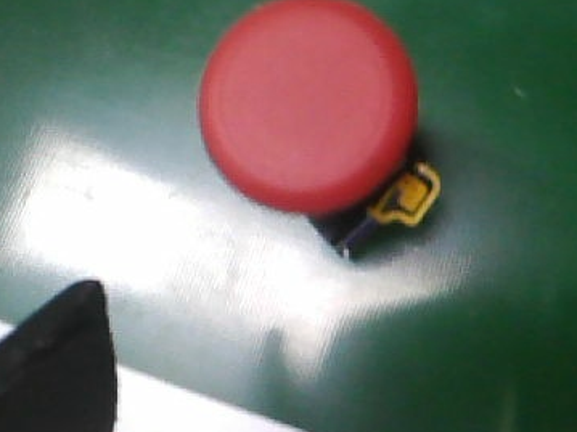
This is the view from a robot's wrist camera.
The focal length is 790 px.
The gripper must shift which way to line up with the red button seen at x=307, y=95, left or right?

Left

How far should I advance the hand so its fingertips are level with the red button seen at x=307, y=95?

Around 0.029 m

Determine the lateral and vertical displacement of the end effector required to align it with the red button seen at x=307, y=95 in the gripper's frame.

0.012 m left, 0.027 m up

